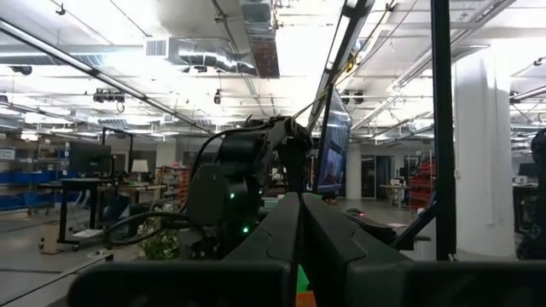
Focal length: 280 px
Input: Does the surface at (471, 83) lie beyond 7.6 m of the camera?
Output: Nope
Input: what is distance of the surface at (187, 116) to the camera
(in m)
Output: 4.987 m
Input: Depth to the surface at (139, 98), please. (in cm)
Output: 448.0 cm
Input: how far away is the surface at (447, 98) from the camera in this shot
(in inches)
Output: 29.0 in
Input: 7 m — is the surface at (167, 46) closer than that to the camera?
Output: Yep
